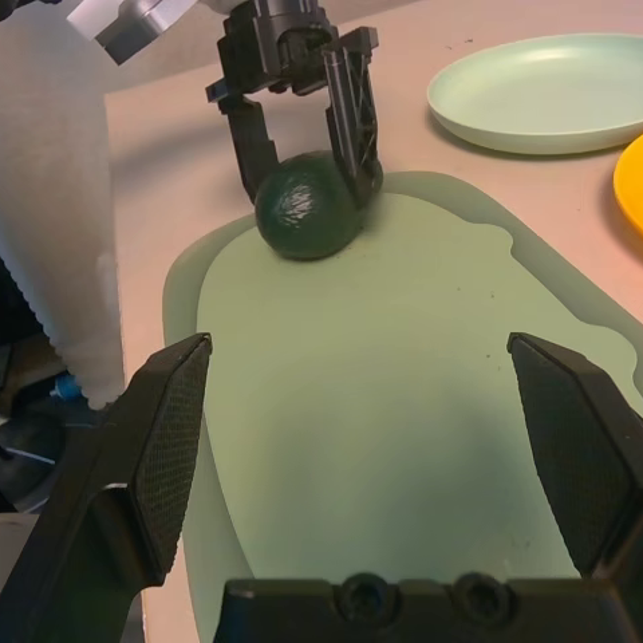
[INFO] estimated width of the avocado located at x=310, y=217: 6 centimetres
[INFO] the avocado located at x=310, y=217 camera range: 31 centimetres
